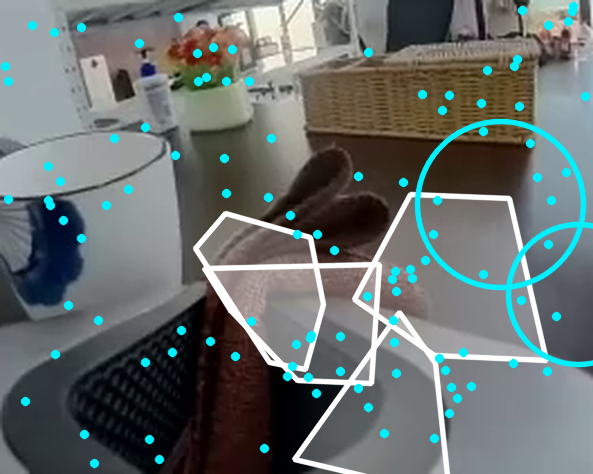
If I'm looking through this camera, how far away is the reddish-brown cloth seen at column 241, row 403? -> 104 mm
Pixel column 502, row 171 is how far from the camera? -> 310 mm
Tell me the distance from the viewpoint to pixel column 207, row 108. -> 544 mm
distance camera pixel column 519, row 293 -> 197 mm
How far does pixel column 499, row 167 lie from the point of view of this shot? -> 317 mm
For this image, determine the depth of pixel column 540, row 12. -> 3592 mm
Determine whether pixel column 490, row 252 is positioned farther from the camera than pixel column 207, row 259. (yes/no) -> no
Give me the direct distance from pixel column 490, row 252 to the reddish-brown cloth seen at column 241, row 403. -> 196 mm
